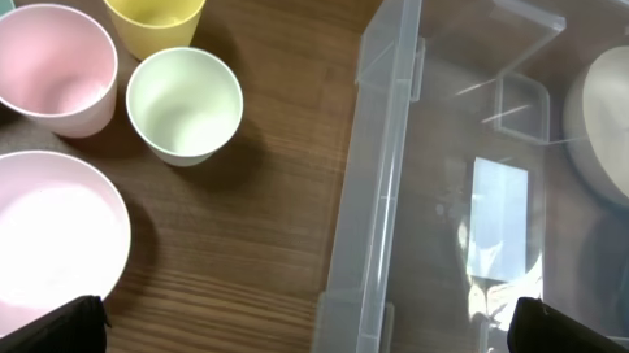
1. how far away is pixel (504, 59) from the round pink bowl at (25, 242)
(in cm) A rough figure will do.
About 47 cm
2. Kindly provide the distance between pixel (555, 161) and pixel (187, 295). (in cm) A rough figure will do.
About 42 cm
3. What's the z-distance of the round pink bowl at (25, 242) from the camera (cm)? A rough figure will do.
About 30 cm
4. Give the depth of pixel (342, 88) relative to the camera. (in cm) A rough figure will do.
About 42 cm
